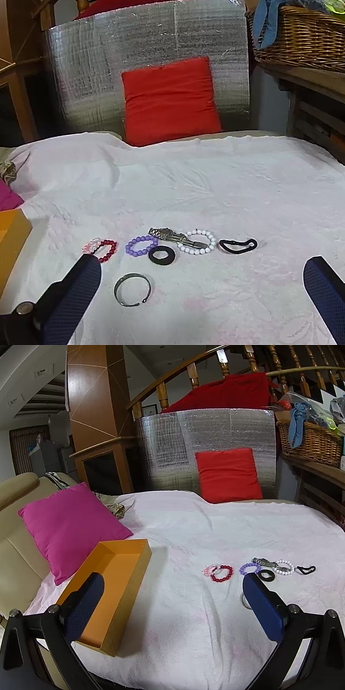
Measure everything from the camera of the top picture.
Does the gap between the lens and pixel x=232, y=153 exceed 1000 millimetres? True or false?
False.
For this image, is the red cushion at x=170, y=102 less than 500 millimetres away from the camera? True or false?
False.
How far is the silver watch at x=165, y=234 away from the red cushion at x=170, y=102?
687 millimetres.
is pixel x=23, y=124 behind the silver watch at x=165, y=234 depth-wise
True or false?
True.
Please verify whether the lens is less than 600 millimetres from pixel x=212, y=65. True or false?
False.
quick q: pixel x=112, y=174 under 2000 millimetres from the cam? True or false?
True.
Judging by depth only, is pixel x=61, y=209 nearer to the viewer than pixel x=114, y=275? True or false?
False.
